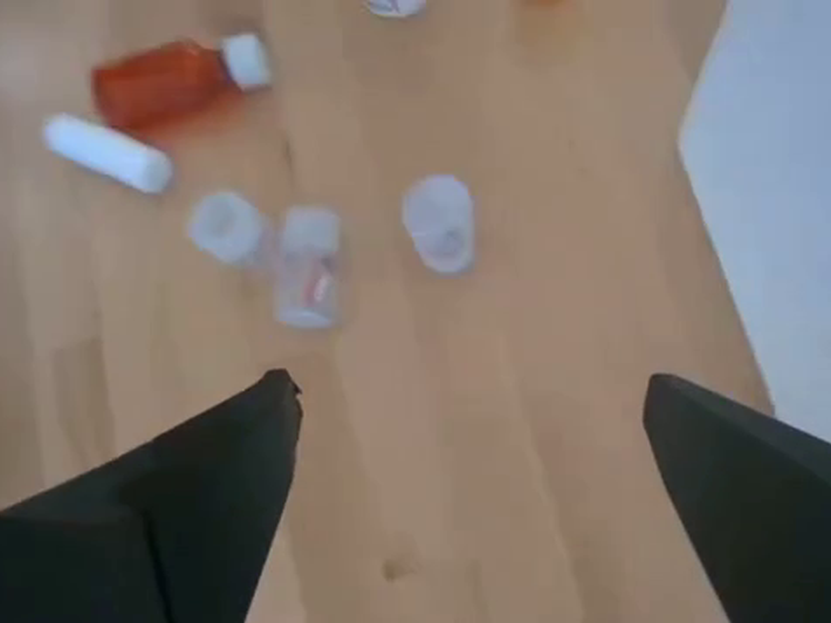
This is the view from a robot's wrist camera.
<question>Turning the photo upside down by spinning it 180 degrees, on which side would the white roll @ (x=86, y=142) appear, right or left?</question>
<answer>right</answer>
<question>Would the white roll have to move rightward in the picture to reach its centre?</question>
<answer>yes</answer>
